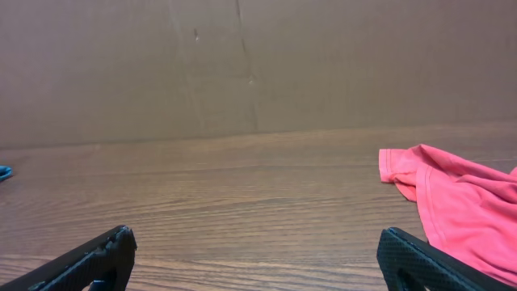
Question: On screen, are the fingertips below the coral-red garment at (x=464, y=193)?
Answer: Yes.

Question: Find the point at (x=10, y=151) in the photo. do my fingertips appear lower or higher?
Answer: Lower.

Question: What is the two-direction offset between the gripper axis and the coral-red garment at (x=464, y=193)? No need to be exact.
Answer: 11 inches to the right, then 5 inches down.

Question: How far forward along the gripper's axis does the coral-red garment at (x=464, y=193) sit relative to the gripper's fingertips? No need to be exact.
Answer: About 8 inches.

